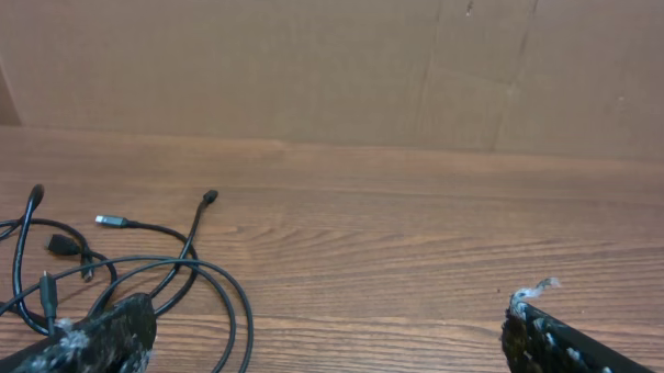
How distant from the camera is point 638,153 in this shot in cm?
64.6

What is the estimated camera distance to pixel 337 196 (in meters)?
0.467

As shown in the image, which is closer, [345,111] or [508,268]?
[508,268]

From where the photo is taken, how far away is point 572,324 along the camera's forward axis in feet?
1.007

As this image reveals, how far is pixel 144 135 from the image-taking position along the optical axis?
60.3 centimetres

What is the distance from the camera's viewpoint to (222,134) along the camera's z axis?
616 mm

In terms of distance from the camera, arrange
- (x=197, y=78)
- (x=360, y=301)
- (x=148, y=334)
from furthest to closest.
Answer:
(x=197, y=78) > (x=360, y=301) > (x=148, y=334)

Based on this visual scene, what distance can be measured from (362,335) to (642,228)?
16.20 inches

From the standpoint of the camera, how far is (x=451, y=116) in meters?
0.607

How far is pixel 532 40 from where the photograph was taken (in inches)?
21.66

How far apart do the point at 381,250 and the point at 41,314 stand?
0.302 metres

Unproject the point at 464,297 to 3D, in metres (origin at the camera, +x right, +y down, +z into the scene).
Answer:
(0.122, 0.103, 0.326)

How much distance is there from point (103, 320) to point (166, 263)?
27.6cm

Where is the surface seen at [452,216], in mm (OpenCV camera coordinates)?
(151, 38, 444)

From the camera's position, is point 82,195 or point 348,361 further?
point 82,195

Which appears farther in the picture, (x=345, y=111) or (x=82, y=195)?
(x=345, y=111)

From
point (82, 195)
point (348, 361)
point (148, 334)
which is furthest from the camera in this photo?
point (82, 195)

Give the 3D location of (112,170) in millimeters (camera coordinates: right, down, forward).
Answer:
(-303, -22, 491)

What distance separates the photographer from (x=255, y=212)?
425 millimetres

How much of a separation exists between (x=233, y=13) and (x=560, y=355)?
0.572 metres

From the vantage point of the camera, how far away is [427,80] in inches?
22.72

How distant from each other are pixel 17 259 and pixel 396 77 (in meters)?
0.521

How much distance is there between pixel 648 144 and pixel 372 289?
2.113ft
